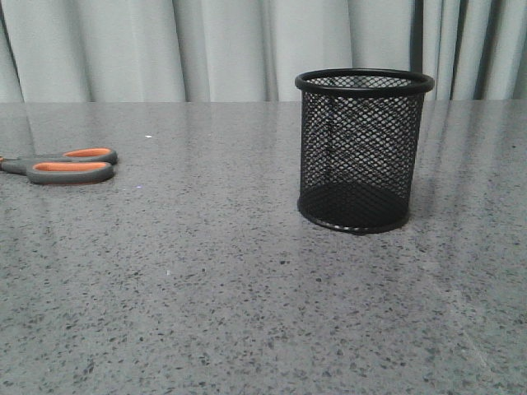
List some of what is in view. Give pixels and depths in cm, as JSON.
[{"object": "grey and orange scissors", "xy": [83, 165], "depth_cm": 37.4}, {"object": "grey pleated curtain", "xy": [51, 50], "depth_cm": 63.7}, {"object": "black mesh pen cup", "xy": [360, 145], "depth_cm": 24.9}]
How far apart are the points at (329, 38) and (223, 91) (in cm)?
18.7
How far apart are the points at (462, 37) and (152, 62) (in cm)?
51.0
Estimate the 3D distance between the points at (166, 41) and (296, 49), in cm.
20.5
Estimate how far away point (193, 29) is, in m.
0.673
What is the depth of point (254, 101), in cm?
67.6
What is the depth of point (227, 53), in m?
0.641
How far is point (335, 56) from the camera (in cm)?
63.7
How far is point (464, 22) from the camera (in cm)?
65.9
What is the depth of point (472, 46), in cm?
66.4
